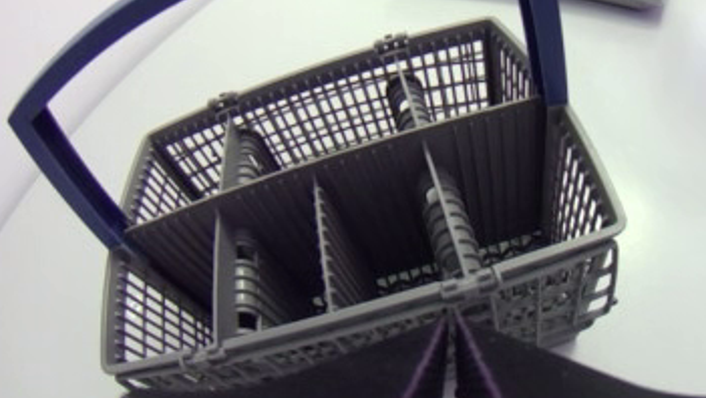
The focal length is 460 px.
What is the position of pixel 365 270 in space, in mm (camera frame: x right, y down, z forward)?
(6, 37, 234)

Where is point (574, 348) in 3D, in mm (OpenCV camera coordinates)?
(119, 84, 220)

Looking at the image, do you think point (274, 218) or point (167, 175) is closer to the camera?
point (274, 218)

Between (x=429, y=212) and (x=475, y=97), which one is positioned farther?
(x=475, y=97)

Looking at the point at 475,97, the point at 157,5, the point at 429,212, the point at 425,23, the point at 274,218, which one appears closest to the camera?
the point at 157,5

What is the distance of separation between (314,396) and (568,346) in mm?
217

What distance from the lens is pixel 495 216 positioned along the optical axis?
23.1cm

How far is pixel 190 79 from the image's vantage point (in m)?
0.54

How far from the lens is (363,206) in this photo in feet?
0.71

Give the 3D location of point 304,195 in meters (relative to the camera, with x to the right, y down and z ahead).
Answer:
(-0.023, -0.001, 0.211)

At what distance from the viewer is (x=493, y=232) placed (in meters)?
0.24

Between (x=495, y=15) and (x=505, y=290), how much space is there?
37.0cm

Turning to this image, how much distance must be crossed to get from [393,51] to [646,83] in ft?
0.78

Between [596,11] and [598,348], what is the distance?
353mm

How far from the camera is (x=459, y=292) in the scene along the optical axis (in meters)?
0.14

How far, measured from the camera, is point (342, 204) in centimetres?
21.5

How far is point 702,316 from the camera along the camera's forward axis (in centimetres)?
20.0

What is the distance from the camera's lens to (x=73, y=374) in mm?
324

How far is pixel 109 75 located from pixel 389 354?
0.71m

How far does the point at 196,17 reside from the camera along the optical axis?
2.198ft

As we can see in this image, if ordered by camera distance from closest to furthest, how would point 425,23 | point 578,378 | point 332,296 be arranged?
point 578,378 < point 332,296 < point 425,23

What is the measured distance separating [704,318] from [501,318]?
0.15 m

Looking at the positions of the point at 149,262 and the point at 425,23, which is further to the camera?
the point at 425,23
